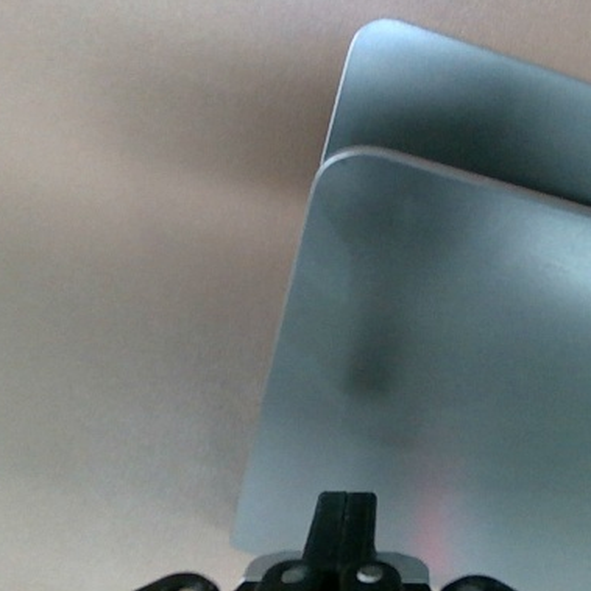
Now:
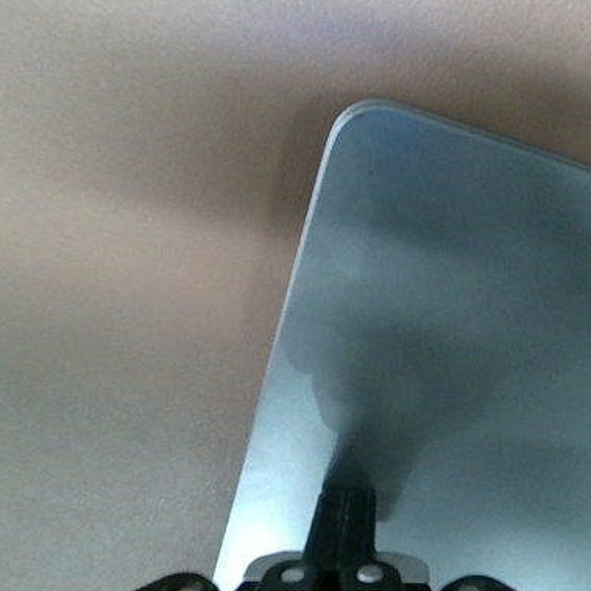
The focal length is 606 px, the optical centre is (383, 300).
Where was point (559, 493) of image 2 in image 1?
[535, 348]
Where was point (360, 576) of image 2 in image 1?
on the gripper
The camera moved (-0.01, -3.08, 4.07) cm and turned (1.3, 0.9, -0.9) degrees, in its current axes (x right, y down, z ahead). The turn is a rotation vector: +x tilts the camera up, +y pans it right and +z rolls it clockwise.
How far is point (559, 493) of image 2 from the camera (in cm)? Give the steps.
In image 1: (535, 348)
Lens distortion: small
Without the rotation = (535, 348) rotated by (-1.3, -0.9, 0.9) degrees = (524, 364)
Parallax in y = 364 - 493 = -129 px
Pixels from centre = 364 - 300 = 64 px
Depth = (focal length × move down - pixels from centre × move ahead) / parallax = (606 × (-3.08) - 64 × 4.07) / (-129) = (-1866.48 - 260.48) / (-129) = -2126.96 / (-129) = 16.5 cm
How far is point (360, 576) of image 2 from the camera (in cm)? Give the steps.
In image 1: it moves with the camera, so can't triangulate
Depth ≈ 11.6 cm
